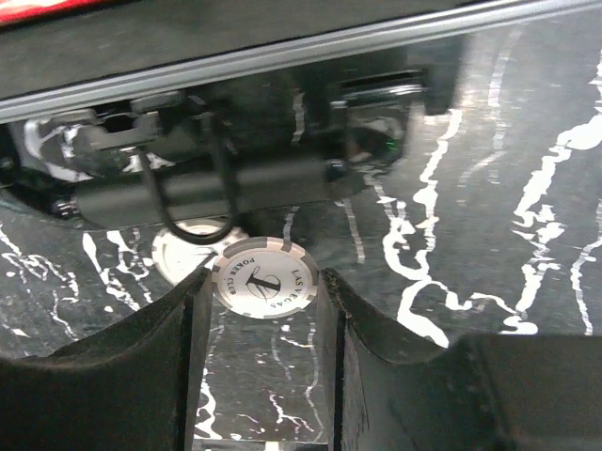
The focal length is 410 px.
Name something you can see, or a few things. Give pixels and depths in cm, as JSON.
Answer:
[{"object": "case handle", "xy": [197, 192], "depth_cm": 13.5}, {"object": "white round button", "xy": [173, 252], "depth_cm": 17.2}, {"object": "white-and-grey chip", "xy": [265, 278], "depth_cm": 14.6}]

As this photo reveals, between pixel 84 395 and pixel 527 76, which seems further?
pixel 527 76

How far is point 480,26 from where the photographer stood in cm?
8.0

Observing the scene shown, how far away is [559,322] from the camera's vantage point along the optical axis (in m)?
0.191

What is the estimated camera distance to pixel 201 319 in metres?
0.112

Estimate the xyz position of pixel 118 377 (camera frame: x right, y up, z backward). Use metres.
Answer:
(-0.025, -0.021, -0.055)

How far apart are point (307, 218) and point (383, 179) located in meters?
0.034

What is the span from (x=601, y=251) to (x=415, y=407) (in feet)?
0.546

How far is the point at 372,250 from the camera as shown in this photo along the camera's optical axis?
17.4cm

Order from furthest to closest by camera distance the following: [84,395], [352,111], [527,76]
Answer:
[527,76]
[352,111]
[84,395]

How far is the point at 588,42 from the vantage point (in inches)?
5.05

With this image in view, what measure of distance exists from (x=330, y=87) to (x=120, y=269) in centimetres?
14.0

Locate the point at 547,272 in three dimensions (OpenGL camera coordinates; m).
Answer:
(0.105, -0.020, -0.176)

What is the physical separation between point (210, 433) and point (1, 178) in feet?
0.685

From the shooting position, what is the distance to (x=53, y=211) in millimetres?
137

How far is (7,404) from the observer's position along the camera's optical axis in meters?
0.037

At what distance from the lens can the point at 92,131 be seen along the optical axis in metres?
0.096
